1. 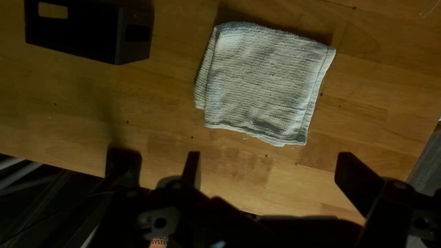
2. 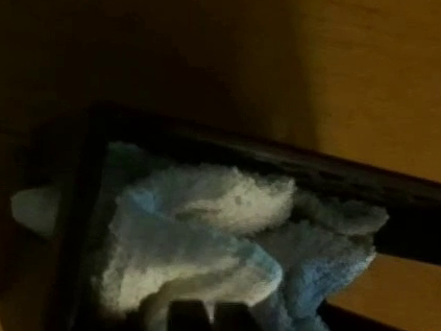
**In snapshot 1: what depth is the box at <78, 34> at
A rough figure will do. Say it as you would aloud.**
Thirty-nine centimetres.

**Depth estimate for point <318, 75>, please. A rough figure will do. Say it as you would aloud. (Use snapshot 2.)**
Thirty-six centimetres.

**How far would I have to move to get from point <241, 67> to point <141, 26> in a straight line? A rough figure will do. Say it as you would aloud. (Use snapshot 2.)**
Five centimetres.

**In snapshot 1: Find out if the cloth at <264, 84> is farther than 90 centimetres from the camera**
Nope.

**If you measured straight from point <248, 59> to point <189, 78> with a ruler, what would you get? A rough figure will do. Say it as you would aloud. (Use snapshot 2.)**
Three centimetres.

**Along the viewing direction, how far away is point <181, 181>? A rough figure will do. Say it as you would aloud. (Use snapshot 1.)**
Twelve centimetres.

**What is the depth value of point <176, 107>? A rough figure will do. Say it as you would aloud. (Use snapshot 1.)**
Fifty-one centimetres.

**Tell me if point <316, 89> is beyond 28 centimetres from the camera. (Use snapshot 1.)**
Yep.

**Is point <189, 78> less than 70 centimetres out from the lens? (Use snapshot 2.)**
Yep.

